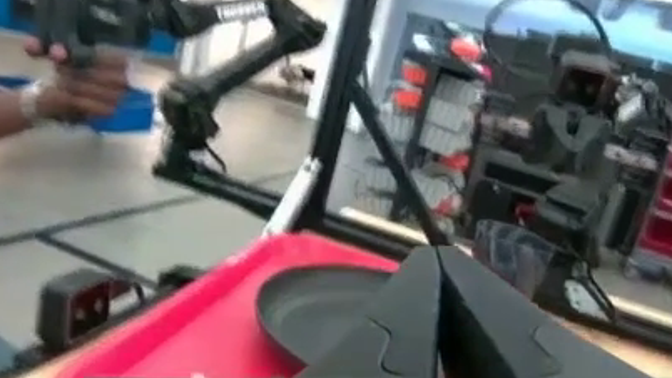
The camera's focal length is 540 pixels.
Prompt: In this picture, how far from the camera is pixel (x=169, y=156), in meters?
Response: 0.892 meters

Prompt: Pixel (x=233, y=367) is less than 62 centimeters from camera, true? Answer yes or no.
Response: Yes

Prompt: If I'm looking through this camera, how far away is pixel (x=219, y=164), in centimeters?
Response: 92.0 centimeters

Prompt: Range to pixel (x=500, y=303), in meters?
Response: 0.076 meters

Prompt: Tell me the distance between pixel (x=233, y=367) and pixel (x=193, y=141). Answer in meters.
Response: 0.515 meters

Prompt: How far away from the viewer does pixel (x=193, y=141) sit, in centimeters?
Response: 88.1 centimeters

